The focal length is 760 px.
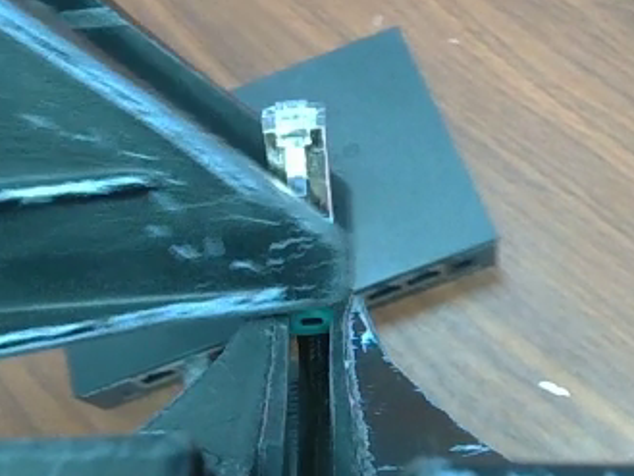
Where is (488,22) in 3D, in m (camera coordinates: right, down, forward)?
(0.073, -0.092, 0.321)

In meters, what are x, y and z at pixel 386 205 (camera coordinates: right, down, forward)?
(0.025, -0.012, 0.271)

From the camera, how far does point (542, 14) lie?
0.32 meters

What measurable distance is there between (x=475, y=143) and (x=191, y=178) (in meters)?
0.20

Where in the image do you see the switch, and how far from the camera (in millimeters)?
(403, 143), 278 millimeters

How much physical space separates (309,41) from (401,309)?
0.13 meters

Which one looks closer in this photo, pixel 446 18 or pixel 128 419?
pixel 128 419

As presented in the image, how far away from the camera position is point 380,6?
335 mm

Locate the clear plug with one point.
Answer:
(299, 153)

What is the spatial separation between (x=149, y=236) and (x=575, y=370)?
184mm

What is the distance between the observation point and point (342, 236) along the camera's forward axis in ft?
0.41

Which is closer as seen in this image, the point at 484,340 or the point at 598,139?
the point at 484,340

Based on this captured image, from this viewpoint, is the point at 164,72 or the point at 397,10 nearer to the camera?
the point at 164,72

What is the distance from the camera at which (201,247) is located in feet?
0.41

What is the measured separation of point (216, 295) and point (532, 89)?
0.22 meters

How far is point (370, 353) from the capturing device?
0.383ft

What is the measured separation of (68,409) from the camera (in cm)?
29.2

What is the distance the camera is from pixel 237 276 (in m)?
0.12

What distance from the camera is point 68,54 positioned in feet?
0.38
